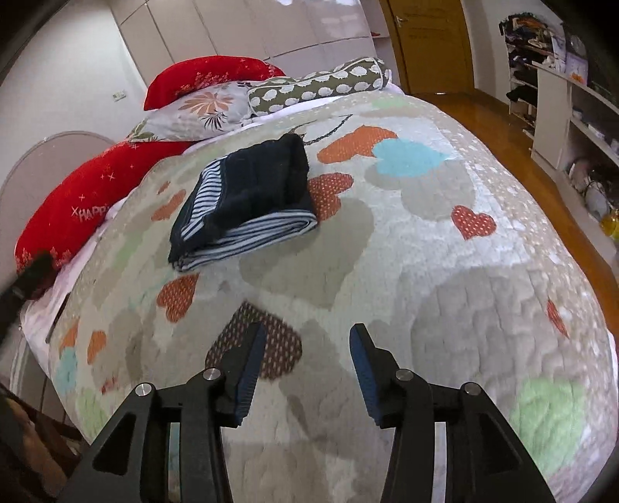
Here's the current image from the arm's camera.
<question>From the spot at pixel 279,248, how far is the spot at pixel 306,306? Measure in cm. Round it.</question>
<answer>It comes to 7 centimetres.</answer>
<question>From the spot at pixel 353,260, how far is the spot at pixel 309,442? Measure in cm. Round it.</question>
<answer>It comes to 13 centimetres.</answer>
<question>From the spot at pixel 124,148, how far is the spot at pixel 295,409? Measure in cm. Round it.</question>
<answer>It comes to 90 centimetres.</answer>
<question>Is it the spot at pixel 353,260 or the spot at pixel 124,148 that's closer to the camera?</question>
<answer>I'd say the spot at pixel 353,260.</answer>
<question>Tell me which of the spot at pixel 295,409 and the spot at pixel 306,306 is more distant from the lens.</question>
<answer>The spot at pixel 306,306, I'd say.</answer>
<question>Need the closer of the spot at pixel 279,248 and the spot at pixel 309,442 to the camera.</question>
<answer>It's the spot at pixel 309,442.</answer>
